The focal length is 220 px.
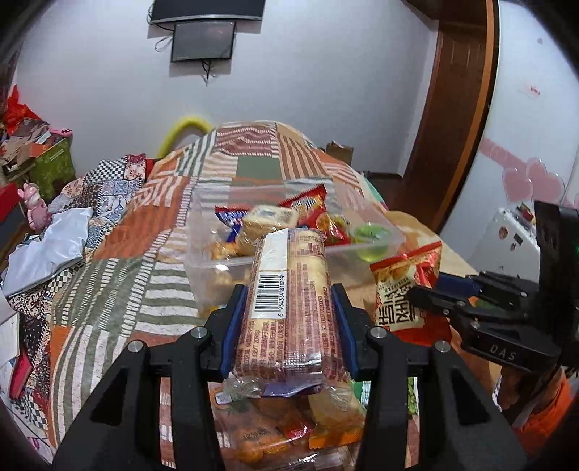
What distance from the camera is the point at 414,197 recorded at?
210.5 cm

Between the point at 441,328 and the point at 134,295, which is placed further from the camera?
the point at 134,295

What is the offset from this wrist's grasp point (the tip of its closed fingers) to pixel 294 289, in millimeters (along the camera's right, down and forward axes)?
(2, -9, -28)

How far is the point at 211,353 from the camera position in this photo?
6.8cm

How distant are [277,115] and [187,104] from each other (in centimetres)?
66.1

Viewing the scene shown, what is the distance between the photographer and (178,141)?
1326 mm

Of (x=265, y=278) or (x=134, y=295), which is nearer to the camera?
(x=265, y=278)

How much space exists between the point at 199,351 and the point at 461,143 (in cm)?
221.1

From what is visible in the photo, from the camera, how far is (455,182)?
3.576 ft

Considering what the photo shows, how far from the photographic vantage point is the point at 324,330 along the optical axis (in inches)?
3.31

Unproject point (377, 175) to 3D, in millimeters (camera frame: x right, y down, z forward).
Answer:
(950, -632, 2225)

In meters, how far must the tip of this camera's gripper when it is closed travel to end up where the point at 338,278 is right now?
0.145

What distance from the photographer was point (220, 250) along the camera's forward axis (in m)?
0.233

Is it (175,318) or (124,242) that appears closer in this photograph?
(175,318)

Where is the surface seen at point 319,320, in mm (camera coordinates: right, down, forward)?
(12, 36, 88)

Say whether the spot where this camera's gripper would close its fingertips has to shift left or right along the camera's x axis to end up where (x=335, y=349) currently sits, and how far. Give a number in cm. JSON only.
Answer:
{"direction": "right", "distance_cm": 1.8}

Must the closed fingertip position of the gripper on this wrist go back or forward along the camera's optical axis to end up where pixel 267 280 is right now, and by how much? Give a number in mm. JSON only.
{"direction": "back", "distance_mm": 23}

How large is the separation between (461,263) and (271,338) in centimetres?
46.1

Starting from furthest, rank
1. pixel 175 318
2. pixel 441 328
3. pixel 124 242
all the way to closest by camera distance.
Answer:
pixel 124 242 → pixel 175 318 → pixel 441 328

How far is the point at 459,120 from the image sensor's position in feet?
4.453

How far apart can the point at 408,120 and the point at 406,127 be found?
3.56 inches

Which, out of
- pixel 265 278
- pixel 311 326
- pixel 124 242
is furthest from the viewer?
pixel 124 242

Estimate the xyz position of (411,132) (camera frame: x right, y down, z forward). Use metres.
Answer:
(1.319, -1.107, 1.977)

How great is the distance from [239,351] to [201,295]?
152 millimetres

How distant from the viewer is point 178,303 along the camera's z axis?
230mm

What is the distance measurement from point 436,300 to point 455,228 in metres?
1.416

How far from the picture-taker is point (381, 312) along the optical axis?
18.6 cm
